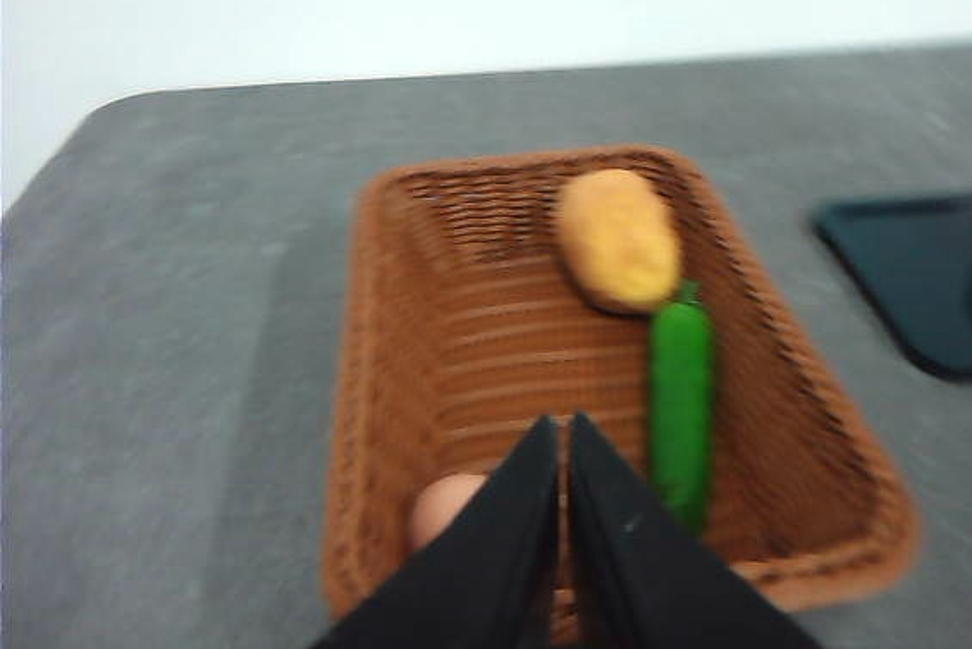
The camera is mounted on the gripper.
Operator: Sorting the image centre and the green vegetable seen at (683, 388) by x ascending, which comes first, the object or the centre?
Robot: the centre
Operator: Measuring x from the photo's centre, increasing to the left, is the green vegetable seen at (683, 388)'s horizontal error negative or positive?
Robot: negative
